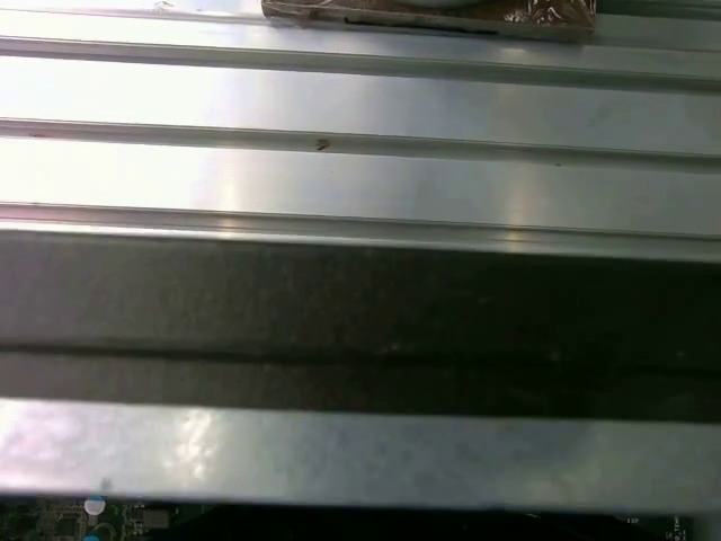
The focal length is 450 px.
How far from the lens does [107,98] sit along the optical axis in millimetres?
208

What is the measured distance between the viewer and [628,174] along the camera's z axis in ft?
0.71

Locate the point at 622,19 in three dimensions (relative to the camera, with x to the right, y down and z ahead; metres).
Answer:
(0.133, -0.128, 0.221)

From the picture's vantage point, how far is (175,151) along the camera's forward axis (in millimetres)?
208

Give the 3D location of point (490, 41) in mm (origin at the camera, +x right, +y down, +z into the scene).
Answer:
(65, -115, 218)

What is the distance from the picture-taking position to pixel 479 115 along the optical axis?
215 mm

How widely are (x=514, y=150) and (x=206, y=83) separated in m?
0.15

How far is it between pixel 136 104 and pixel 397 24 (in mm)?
130

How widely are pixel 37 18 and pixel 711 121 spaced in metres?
0.33

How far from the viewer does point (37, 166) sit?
20.4 cm

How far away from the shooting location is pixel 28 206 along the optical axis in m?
0.20

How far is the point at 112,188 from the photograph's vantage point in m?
0.20

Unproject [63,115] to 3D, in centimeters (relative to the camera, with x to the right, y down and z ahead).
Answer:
(-13.7, -7.5, 20.6)

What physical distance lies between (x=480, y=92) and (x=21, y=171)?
8.58 inches

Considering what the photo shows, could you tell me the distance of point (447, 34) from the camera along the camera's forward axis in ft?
0.71

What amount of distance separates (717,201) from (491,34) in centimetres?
13.7

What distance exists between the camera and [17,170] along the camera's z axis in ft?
0.67

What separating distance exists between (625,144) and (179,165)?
21.5cm
